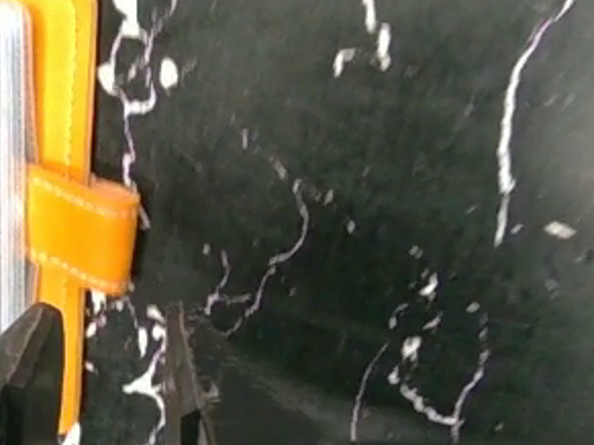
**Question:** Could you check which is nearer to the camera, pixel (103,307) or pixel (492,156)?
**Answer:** pixel (492,156)

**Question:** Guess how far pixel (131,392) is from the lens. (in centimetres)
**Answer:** roughly 20.1 cm

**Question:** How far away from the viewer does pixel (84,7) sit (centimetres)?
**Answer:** roughly 17.5 cm

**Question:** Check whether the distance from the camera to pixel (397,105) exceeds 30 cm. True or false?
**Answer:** false

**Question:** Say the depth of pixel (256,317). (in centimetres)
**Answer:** roughly 18.8 cm

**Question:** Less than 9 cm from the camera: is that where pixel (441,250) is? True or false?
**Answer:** false

